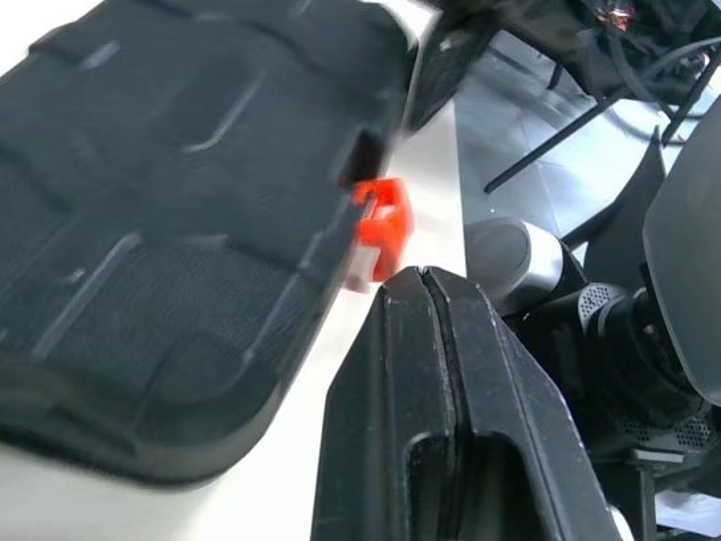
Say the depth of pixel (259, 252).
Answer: The camera is 14.6 centimetres from pixel (259, 252).
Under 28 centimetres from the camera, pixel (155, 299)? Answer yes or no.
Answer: Yes.
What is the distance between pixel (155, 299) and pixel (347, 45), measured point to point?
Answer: The distance is about 14.6 centimetres.
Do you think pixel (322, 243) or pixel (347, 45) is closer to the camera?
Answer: Closer: pixel (322, 243)
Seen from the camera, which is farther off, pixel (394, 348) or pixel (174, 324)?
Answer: The farther one is pixel (174, 324).
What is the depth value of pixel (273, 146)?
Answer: Roughly 17.3 centimetres.
